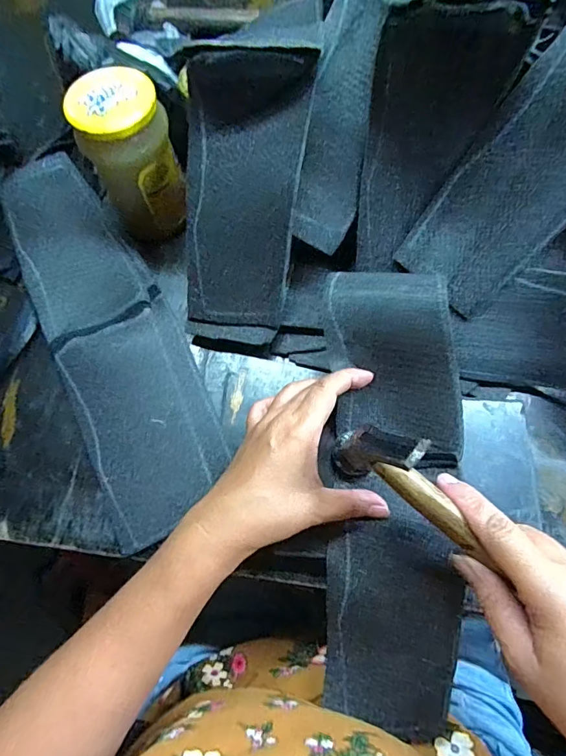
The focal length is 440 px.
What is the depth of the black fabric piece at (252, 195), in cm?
35.2
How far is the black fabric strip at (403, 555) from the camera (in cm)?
32.6
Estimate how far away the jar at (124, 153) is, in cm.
40.1
